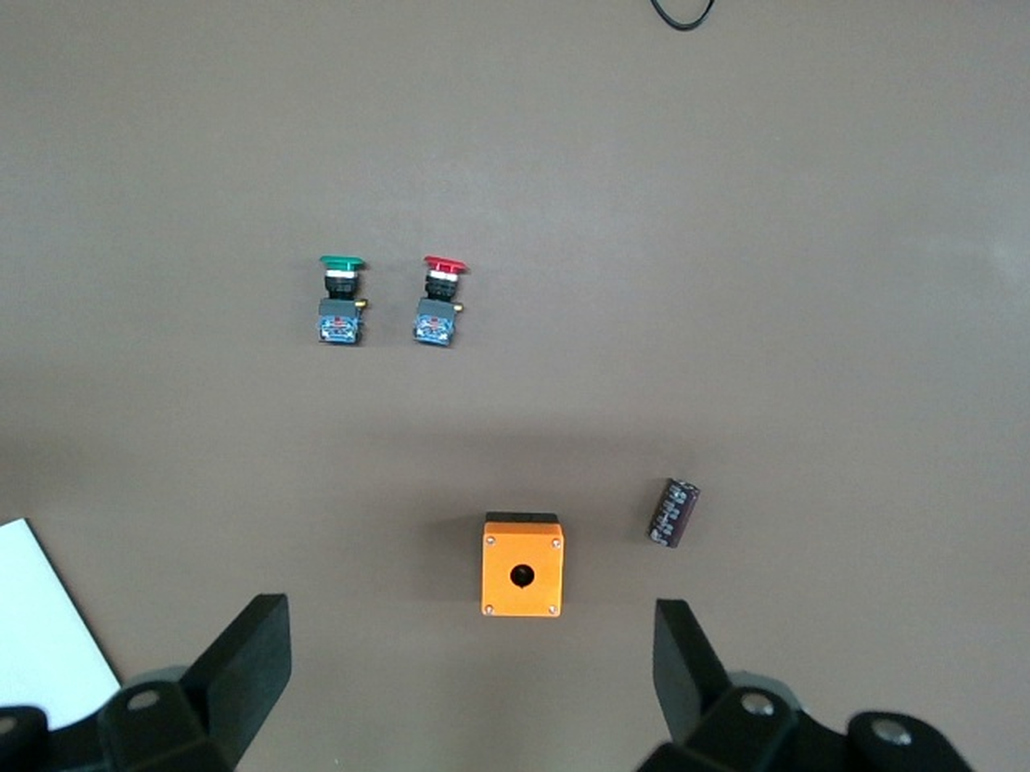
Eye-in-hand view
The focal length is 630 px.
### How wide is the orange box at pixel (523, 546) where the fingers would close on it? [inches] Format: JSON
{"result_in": 2.8}

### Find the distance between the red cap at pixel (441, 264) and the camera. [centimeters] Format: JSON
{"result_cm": 56.5}

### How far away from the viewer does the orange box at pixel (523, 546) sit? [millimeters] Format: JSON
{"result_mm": 561}

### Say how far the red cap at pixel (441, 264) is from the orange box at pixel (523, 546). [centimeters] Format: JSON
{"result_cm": 26.5}

